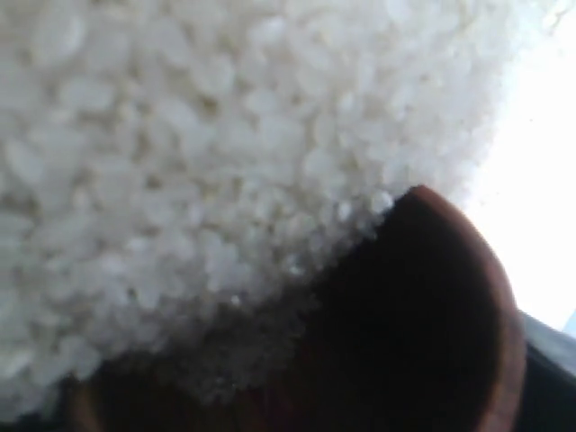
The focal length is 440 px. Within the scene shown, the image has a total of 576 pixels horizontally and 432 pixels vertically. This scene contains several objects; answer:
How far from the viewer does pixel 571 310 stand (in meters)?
0.309

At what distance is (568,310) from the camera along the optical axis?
0.302 metres
